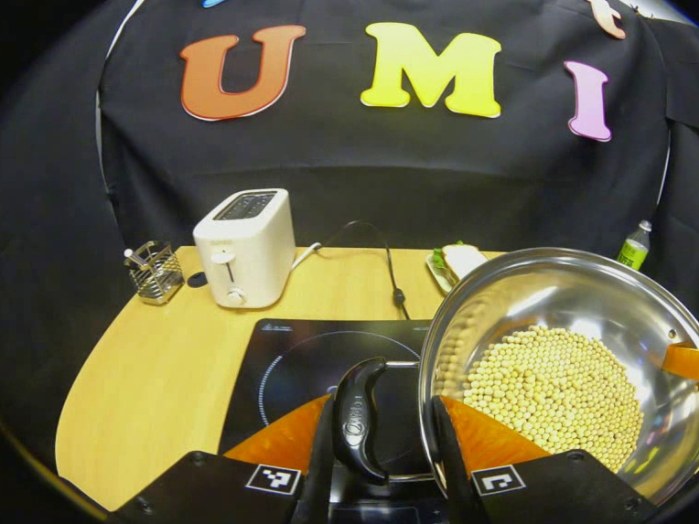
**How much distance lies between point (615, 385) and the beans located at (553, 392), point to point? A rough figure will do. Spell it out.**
Sixty-nine millimetres.

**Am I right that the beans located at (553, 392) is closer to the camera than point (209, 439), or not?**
Yep.

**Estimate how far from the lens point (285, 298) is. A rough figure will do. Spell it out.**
Four hundred ninety-six millimetres.

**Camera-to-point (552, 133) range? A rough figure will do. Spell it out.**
Five hundred fifty-seven millimetres.

